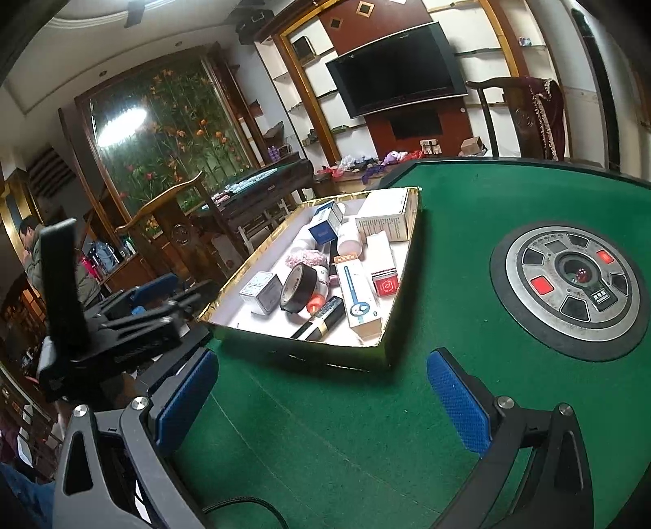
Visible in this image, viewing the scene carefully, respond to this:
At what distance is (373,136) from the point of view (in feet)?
7.52

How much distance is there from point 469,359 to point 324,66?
9.633 ft

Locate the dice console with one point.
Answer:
(570,285)

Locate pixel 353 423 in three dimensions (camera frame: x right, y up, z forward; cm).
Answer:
(2.4, -11.2, 16.7)

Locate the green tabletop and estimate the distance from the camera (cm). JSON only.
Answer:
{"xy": [468, 204], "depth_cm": 35.8}

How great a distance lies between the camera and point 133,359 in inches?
4.45

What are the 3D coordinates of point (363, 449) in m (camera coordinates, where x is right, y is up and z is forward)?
(0.029, -0.124, 0.147)

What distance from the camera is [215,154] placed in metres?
2.66

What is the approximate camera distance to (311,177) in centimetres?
187.2

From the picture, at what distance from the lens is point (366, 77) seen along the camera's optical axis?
1748 millimetres

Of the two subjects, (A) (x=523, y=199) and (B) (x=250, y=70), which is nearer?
(A) (x=523, y=199)

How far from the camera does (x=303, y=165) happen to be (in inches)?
70.06

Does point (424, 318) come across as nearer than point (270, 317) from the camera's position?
Yes

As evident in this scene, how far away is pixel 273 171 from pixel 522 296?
1819mm

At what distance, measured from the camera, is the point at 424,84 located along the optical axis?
4.909 feet

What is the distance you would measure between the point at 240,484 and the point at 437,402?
0.17m

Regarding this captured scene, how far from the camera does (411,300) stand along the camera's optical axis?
24.8 centimetres

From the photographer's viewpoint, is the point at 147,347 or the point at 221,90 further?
the point at 221,90

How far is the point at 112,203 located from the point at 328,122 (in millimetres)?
2611
